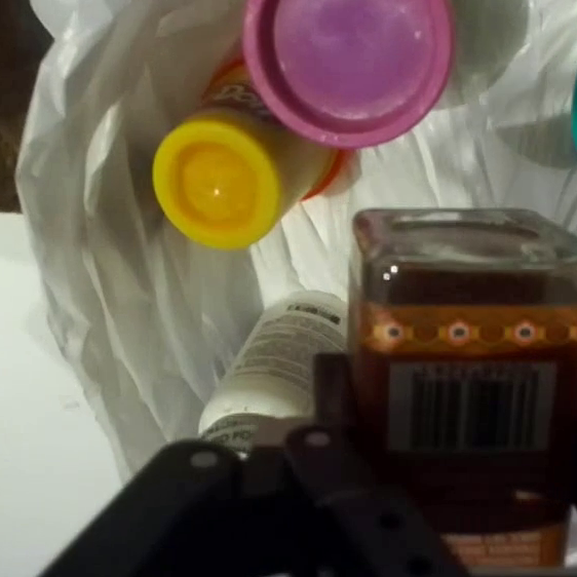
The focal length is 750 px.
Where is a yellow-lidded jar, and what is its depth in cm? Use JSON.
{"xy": [237, 168], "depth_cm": 20.2}
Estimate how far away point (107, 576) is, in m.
0.092
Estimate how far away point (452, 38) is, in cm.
17.0
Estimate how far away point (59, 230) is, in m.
0.196
